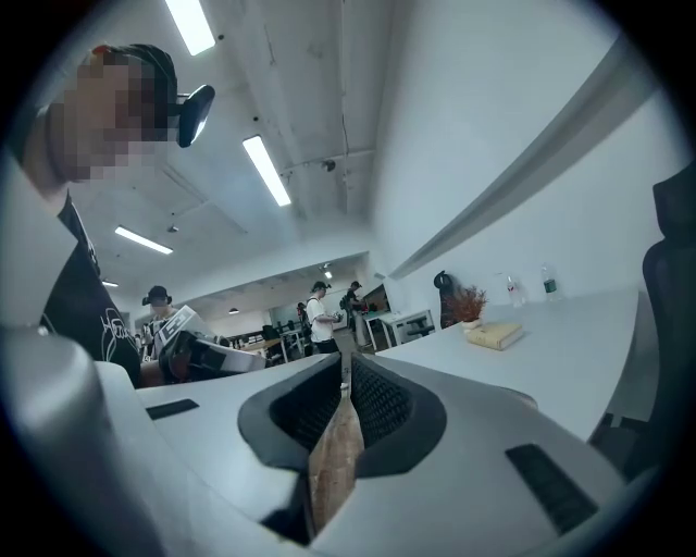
Ranking the point at (x=381, y=276) and the point at (x=250, y=148) by depth, the farther comes out as the point at (x=381, y=276).
The distance between the lens and the point at (x=373, y=300) is 4.49 meters.
The vector from the point at (x=381, y=276) to the point at (x=373, y=300) has a length of 1.29 meters.
Measured in 3D, the distance from the point at (x=250, y=148) to the point at (x=340, y=234) is 2.34 meters.
